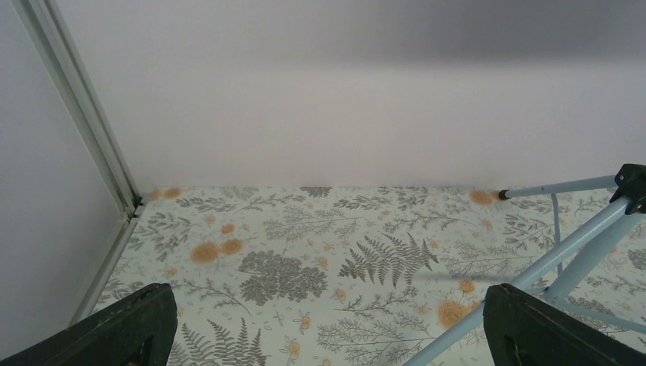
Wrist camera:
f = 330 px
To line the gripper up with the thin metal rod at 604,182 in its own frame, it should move 0.303 meters right and 0.081 meters down.
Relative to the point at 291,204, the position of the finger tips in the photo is lower.
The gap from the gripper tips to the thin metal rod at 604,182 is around 0.406 meters.
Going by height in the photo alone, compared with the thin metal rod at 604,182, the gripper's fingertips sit lower.
